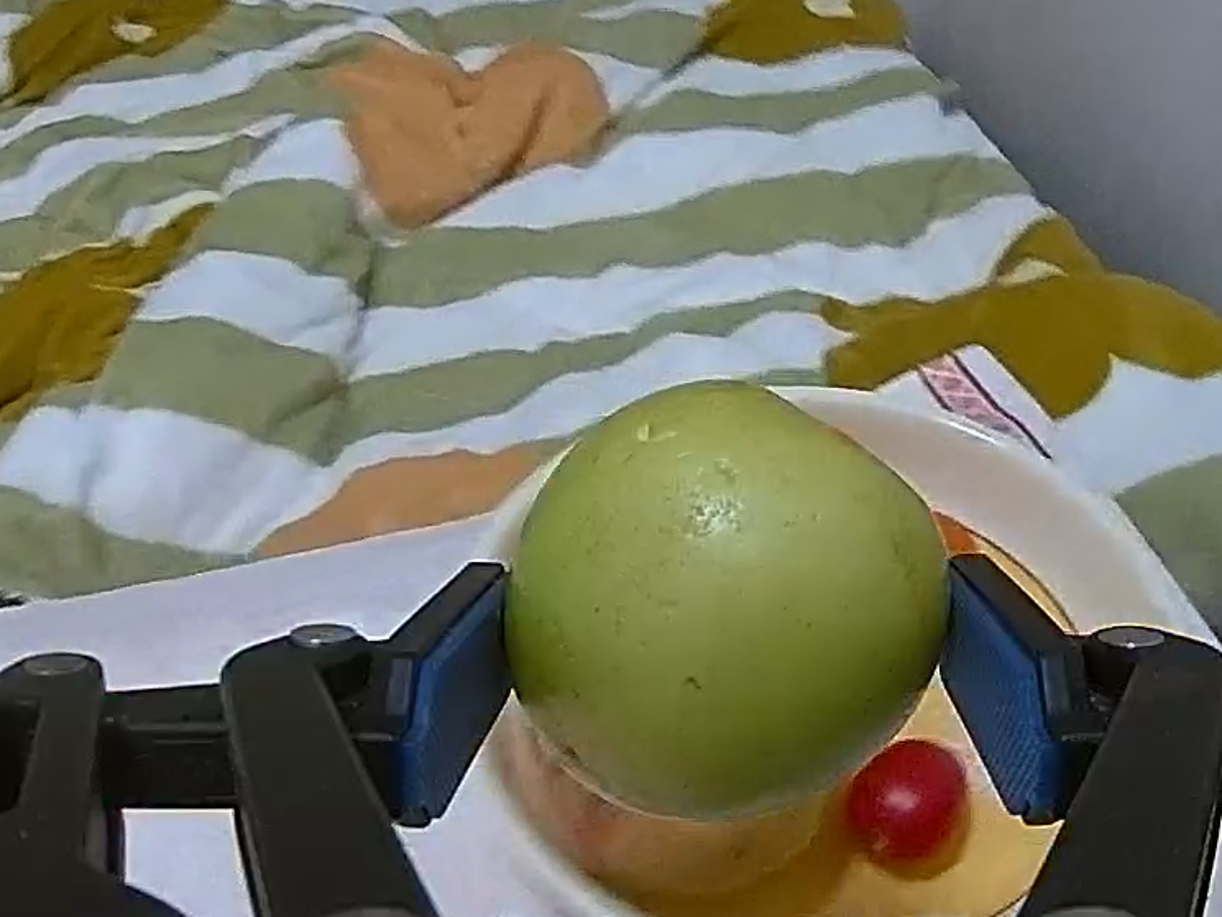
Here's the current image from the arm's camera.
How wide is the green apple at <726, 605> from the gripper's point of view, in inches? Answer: 1.9
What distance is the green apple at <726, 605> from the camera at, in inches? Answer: 4.9
